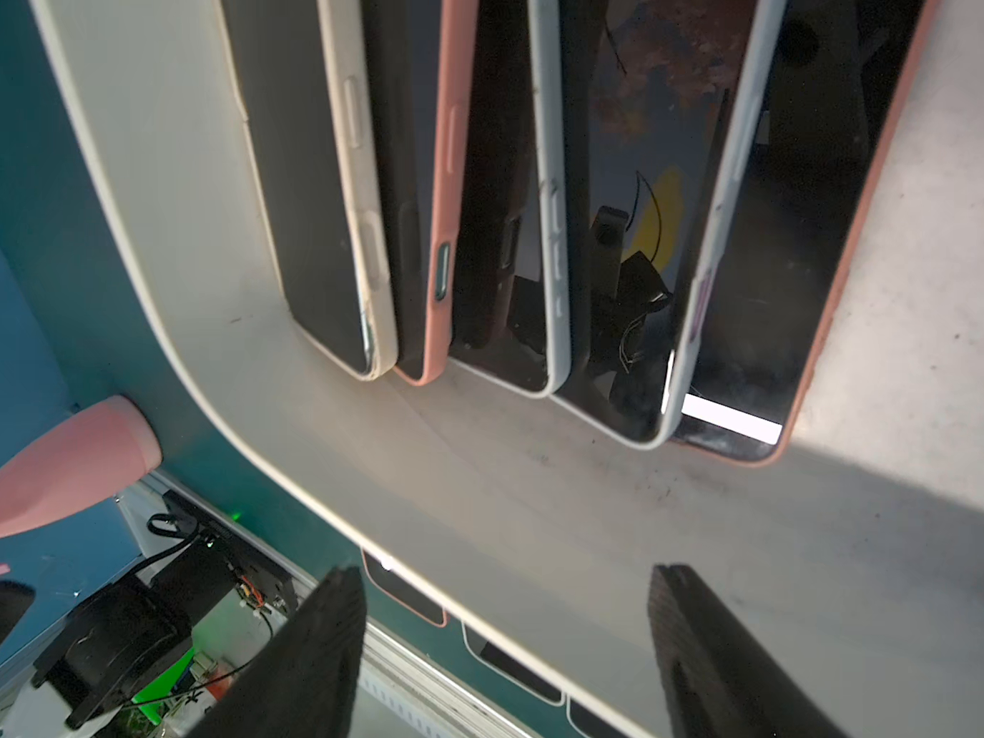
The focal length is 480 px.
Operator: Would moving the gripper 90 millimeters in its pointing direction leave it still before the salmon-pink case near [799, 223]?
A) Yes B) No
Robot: B)
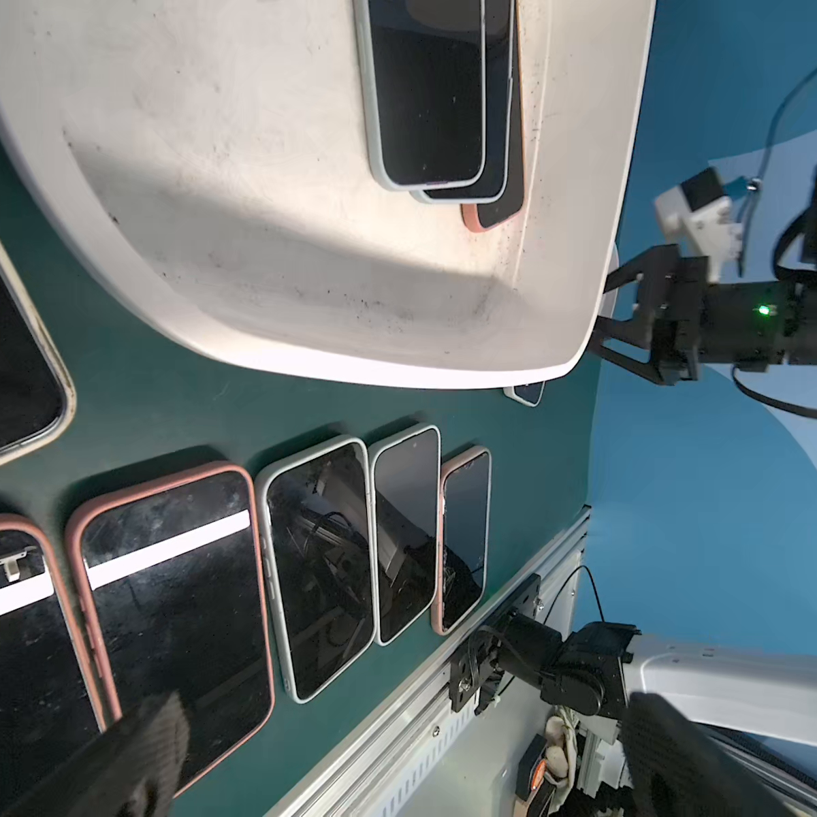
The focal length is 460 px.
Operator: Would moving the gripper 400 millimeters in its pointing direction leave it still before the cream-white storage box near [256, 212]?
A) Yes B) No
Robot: B)
